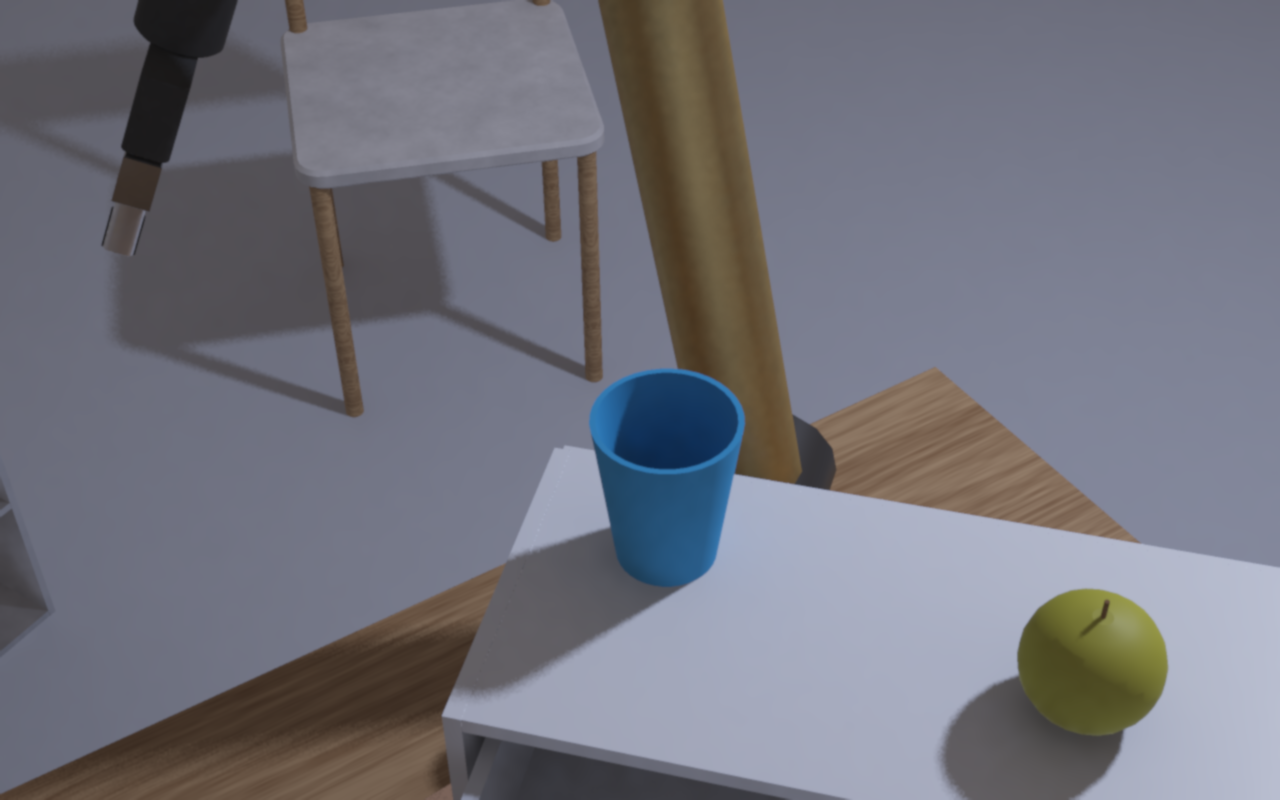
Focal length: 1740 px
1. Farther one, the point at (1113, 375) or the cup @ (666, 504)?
point at (1113, 375)
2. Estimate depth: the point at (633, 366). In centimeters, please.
279
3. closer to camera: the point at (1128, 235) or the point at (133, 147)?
point at (133, 147)
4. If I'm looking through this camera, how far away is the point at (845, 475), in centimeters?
159
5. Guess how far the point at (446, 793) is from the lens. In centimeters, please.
127
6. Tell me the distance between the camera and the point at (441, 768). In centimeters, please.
135
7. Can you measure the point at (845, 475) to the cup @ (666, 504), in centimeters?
79
